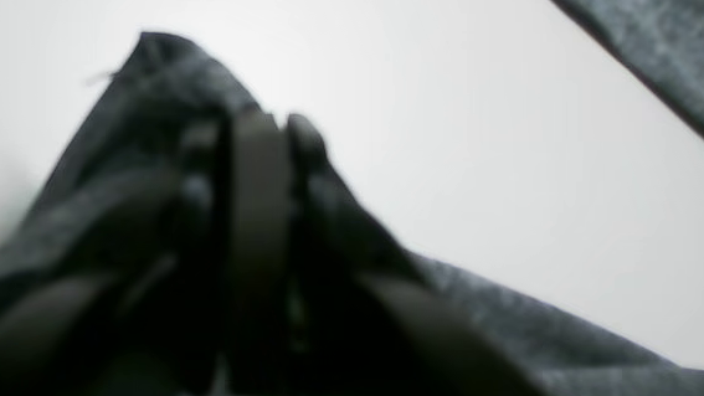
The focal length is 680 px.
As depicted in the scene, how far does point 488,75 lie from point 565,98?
0.098ft

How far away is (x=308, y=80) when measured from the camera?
0.647 ft

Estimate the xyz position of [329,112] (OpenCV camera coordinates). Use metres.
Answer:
(-0.007, -0.025, 0.198)

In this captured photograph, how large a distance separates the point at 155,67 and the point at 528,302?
12.8 centimetres

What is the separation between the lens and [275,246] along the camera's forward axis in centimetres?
9.5

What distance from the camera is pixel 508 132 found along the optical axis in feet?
0.74

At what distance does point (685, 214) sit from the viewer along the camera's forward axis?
0.25 meters

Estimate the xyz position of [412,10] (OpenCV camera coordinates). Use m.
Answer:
(0.018, -0.059, 0.219)

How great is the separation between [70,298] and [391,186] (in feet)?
0.44

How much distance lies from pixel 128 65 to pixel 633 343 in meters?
0.17

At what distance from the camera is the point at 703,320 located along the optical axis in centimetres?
24.1

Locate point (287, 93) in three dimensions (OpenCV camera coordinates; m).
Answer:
(-0.019, -0.030, 0.193)

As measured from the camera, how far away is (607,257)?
0.755 feet

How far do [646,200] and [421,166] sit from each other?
0.278ft

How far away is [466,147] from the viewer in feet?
0.71

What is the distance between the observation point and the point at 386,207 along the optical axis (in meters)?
0.20

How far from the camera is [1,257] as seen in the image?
0.15 metres

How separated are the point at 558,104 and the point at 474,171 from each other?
0.04 meters
